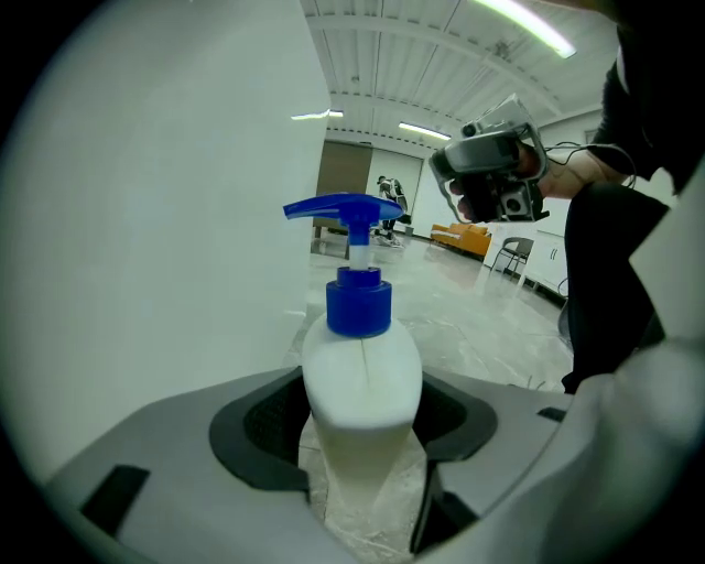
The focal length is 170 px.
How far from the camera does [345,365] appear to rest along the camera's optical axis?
0.216ft

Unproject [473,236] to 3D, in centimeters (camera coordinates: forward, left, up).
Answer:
(289.9, -239.2, 96.3)

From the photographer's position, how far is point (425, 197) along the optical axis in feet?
16.123

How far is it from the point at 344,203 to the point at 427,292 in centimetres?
89.6

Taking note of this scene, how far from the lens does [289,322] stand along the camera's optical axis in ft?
1.167

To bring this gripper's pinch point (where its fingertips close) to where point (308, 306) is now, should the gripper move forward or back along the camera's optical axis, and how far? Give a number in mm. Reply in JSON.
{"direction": "forward", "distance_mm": 430}

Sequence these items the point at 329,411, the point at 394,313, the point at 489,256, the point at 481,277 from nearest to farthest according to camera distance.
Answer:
the point at 329,411 → the point at 394,313 → the point at 481,277 → the point at 489,256

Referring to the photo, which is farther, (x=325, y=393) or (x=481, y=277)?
(x=481, y=277)

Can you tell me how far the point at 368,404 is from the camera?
63 mm

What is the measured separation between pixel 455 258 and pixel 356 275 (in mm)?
3012

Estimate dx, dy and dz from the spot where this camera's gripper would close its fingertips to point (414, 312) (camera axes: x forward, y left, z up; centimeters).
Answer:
(51.7, -22.6, -5.9)

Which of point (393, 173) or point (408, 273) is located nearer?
point (408, 273)

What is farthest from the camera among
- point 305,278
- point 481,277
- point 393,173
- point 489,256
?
point 393,173

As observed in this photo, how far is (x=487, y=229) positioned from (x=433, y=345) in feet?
12.496

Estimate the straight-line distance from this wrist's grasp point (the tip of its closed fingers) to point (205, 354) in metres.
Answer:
0.153

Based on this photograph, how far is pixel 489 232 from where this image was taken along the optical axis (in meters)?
2.920

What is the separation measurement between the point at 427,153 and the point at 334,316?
6.400m

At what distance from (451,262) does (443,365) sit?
77.59 inches

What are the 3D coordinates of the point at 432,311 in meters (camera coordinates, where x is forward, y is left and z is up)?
(0.660, -0.326, -0.116)

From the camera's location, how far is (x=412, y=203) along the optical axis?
5059 mm

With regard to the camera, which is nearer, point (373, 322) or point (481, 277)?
point (373, 322)

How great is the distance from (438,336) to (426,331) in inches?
1.73

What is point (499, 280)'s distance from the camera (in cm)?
167.8

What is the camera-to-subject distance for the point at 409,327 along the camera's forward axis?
1.735 feet

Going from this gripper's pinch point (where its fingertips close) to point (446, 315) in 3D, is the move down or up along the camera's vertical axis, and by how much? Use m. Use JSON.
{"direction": "down", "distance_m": 0.082}

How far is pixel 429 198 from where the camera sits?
491.2 centimetres

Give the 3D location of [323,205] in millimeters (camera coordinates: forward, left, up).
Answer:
(63, 13, 32)
